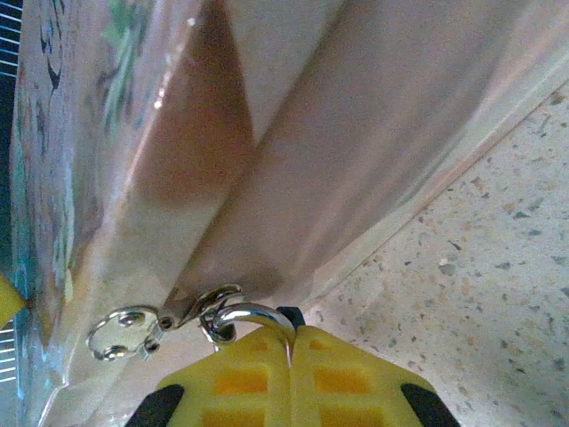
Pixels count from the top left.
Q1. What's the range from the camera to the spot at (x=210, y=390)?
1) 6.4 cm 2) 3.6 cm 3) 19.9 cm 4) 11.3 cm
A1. 1

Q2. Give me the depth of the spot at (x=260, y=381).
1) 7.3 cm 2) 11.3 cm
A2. 1

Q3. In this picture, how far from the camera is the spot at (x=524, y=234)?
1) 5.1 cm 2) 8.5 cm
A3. 2

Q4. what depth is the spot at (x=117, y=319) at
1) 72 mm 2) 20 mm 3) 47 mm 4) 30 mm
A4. 1

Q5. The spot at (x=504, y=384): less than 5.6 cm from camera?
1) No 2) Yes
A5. 1

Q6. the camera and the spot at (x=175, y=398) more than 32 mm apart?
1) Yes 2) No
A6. 1

